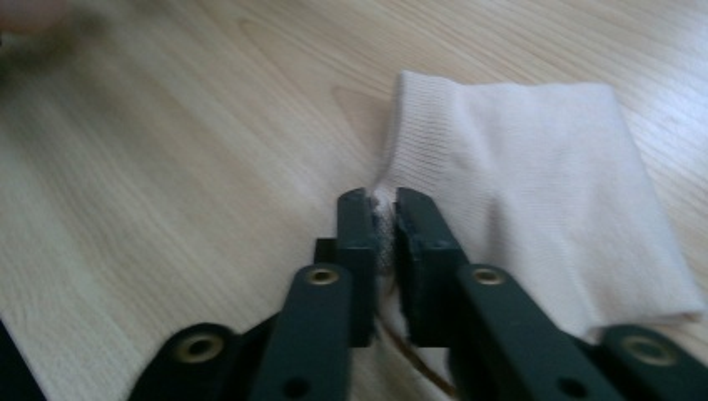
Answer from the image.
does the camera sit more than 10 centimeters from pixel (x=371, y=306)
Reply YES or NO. NO.
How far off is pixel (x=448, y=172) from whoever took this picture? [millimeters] ~96 millimeters.
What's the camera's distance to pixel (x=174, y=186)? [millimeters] ~121 millimeters.
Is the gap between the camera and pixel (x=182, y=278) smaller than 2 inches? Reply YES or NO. NO.
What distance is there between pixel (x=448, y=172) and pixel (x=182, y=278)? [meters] ~0.082 meters.
